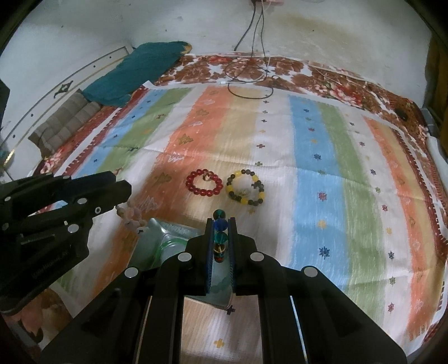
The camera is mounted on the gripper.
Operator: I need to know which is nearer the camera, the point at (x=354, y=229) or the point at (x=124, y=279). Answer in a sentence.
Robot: Of the two, the point at (x=354, y=229) and the point at (x=124, y=279), the one nearest the camera is the point at (x=124, y=279).
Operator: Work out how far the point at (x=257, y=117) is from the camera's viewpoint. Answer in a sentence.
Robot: Measured from the camera, the point at (x=257, y=117) is 19 inches away.
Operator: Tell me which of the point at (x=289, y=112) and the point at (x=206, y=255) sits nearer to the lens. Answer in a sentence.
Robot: The nearer to the camera, of the point at (x=289, y=112) and the point at (x=206, y=255), is the point at (x=206, y=255).
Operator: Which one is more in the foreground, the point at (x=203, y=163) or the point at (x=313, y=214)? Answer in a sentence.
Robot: The point at (x=203, y=163) and the point at (x=313, y=214) differ in depth, and the closer of them is the point at (x=313, y=214).
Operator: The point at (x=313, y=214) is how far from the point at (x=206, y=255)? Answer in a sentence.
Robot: The point at (x=206, y=255) and the point at (x=313, y=214) are 11 inches apart.
